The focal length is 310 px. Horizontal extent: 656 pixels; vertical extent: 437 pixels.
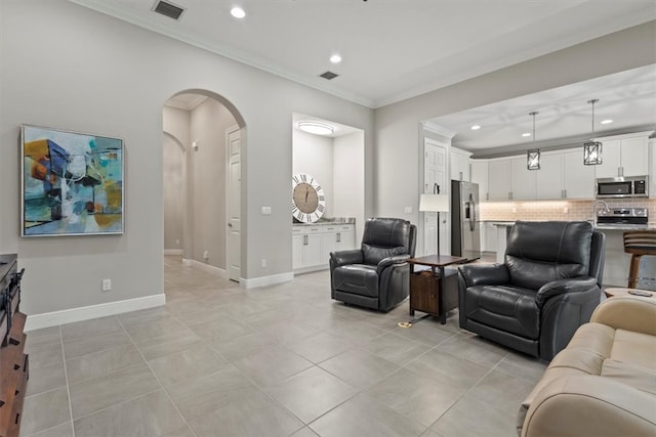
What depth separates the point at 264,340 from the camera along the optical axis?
9.37 ft

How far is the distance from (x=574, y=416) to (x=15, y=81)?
15.1ft

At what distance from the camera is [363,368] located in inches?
91.7

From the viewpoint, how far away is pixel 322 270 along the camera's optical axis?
20.3 ft

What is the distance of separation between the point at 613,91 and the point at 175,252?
922cm

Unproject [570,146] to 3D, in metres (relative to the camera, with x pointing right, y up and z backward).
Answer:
(5.70, 1.69, -7.36)

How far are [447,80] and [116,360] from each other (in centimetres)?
584

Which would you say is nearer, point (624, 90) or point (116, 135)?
point (116, 135)

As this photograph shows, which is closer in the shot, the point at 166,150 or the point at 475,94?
the point at 475,94

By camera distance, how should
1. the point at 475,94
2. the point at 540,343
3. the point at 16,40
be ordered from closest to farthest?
1. the point at 540,343
2. the point at 16,40
3. the point at 475,94

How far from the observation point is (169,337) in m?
2.91

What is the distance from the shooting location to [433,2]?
11.2 feet

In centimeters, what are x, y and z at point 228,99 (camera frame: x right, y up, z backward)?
(-142, 169, -446)

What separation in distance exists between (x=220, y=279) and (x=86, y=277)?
2198 mm

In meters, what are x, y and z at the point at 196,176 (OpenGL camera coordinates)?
(-2.78, 0.89, -6.61)

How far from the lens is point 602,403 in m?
0.77

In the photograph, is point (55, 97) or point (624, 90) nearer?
point (55, 97)

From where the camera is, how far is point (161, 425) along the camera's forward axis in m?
1.71

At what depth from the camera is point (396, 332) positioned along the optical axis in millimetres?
3043

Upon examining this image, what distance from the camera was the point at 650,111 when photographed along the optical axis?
550 cm

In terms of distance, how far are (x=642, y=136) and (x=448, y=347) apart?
6.87 m

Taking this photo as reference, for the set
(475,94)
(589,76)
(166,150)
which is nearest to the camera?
(589,76)

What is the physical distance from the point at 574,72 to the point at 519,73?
679 millimetres
